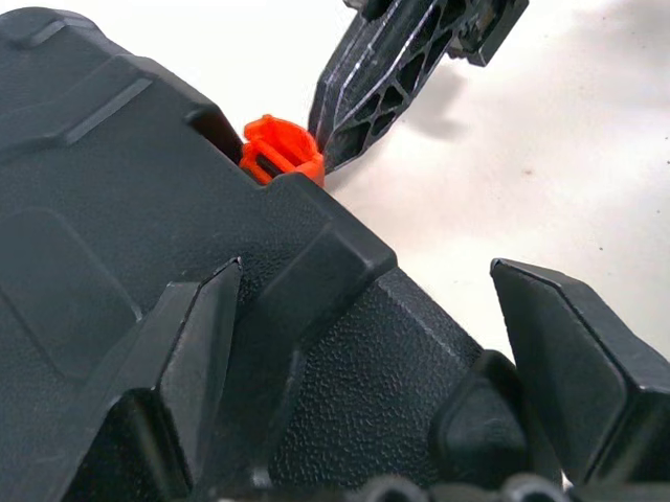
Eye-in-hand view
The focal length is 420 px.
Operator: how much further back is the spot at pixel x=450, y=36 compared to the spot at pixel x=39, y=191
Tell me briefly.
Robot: 2.4 centimetres.
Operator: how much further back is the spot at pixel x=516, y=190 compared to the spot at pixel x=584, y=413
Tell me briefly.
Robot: 9.1 centimetres.
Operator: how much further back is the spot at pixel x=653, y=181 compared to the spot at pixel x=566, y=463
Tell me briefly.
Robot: 8.7 centimetres.
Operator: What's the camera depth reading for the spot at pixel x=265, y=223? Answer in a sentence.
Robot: I'd estimate 10.9 centimetres.
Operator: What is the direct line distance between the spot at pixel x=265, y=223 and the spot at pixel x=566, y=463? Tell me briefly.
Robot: Around 8.3 centimetres.
